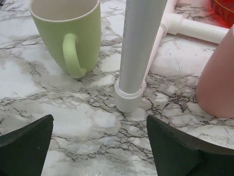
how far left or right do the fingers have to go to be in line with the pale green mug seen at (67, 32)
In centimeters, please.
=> 3.6 cm to the left
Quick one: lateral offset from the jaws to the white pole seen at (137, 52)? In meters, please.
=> 0.031 m to the right
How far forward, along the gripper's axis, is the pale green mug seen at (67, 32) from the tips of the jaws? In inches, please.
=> ~3.2 in
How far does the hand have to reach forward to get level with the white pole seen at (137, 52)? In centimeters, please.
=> ~2.6 cm
